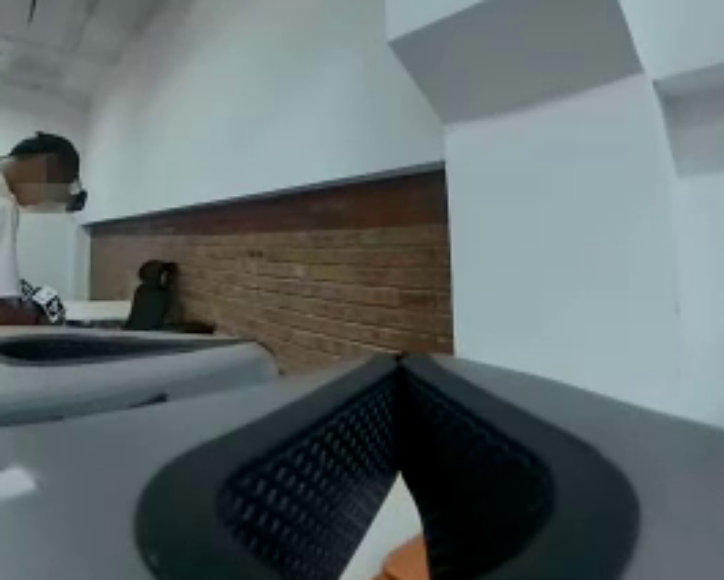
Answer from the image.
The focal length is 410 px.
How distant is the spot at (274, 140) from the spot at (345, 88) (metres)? I'd say 0.371 m.
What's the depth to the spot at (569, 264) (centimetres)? Roughly 62.4 cm from the viewpoint.
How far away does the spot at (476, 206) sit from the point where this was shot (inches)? Close to 29.0 in.
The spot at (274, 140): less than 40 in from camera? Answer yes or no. No.
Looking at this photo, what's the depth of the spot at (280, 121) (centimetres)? About 128.6 cm.
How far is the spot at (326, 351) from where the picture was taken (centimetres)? Looks like 141.4 cm.
